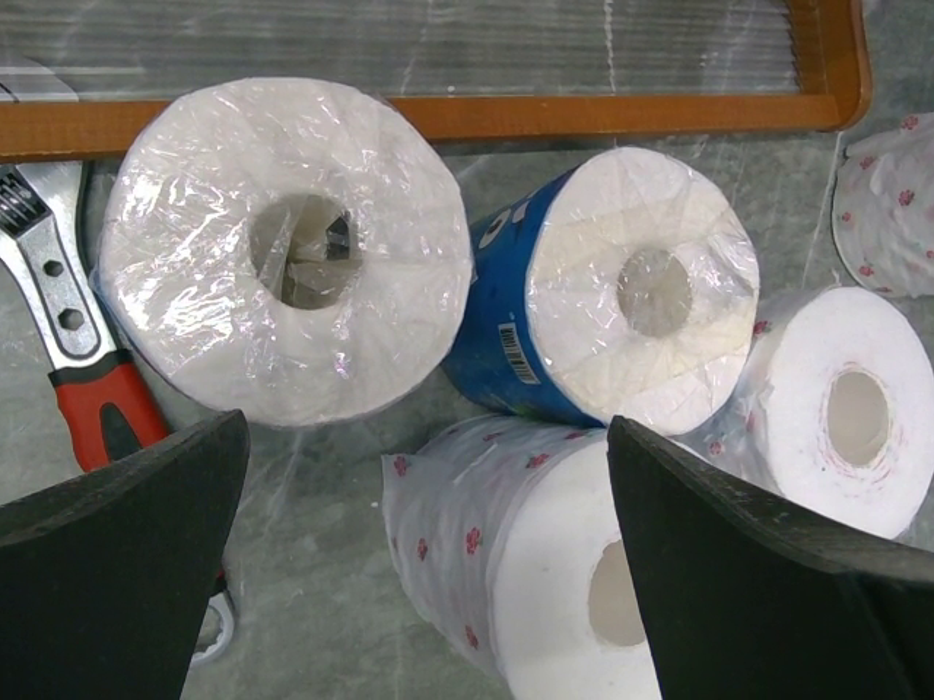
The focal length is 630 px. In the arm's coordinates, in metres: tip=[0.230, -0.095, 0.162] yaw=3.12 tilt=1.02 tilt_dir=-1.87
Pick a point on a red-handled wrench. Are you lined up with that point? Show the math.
Red-handled wrench: pixel (67, 306)
Spot straight below the gripper: (370, 421)
Error right in the image: about -0.095 m
Error up in the image: about 0.042 m
Image right, in the arm's axes = (cos(yaw), sin(yaw)) = (cos(3.12), sin(3.12)) = (-1.000, 0.022)
Image up, in the arm's axes = (-sin(yaw), cos(yaw)) = (-0.022, -1.000)
Move = error right * image right + error up * image up = -0.095 * (-1.000, 0.022) + 0.042 * (-0.022, -1.000) = (0.094, -0.044) m
New position = tip + move = (0.230, -0.095) + (0.094, -0.044) = (0.324, -0.139) m
Length of the move = sqrt(0.094^2 + (-0.044)^2) = 0.104 m
Lined up (within 0.02 m)? 0.104 >= 0.02, so no
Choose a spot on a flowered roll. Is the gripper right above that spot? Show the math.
Flowered roll: pixel (520, 562)
Spot straight below the gripper: (370, 421)
Error right in the image: about 0.049 m
Error up in the image: about -0.045 m
Image right, in the arm's axes = (cos(yaw), sin(yaw)) = (cos(3.12), sin(3.12)) = (-1.000, 0.022)
Image up, in the arm's axes = (-sin(yaw), cos(yaw)) = (-0.022, -1.000)
Move = error right * image right + error up * image up = 0.049 * (-1.000, 0.022) + (-0.045) * (-0.022, -1.000) = (-0.048, 0.046) m
New position = tip + move = (0.230, -0.095) + (-0.048, 0.046) = (0.182, -0.049) m
Length of the move = sqrt((-0.048)^2 + 0.046^2) = 0.066 m
Lined up (within 0.02 m)? 0.066 >= 0.02, so no
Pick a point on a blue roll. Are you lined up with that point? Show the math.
Blue roll: pixel (607, 292)
Spot straight below the gripper: (370, 421)
Error right in the image: about 0.089 m
Error up in the image: about 0.047 m
Image right, in the arm's axes = (cos(yaw), sin(yaw)) = (cos(3.12), sin(3.12)) = (-1.000, 0.022)
Image up, in the arm's axes = (-sin(yaw), cos(yaw)) = (-0.022, -1.000)
Move = error right * image right + error up * image up = 0.089 * (-1.000, 0.022) + 0.047 * (-0.022, -1.000) = (-0.090, -0.045) m
New position = tip + move = (0.230, -0.095) + (-0.090, -0.045) = (0.140, -0.140) m
Length of the move = sqrt((-0.090)^2 + (-0.045)^2) = 0.101 m
Lined up (within 0.02 m)? 0.101 >= 0.02, so no
